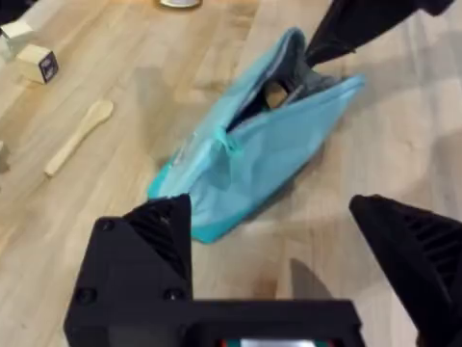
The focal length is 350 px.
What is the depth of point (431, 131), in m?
0.399
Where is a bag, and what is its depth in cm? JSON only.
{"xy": [254, 141], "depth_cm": 26.1}
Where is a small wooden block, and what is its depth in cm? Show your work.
Position in the image: (36, 59)
Edge pixels: (25, 75), (50, 50)
Apparent size = sqrt((50 - 25)**2 + (75 - 50)**2) = 35 px
Real size ~ 4.3 cm
Depth = focal length * real size / apparent size = 350 * 4.3 / 35 = 43.0 cm
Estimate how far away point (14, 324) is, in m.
0.261
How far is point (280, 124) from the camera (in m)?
0.268
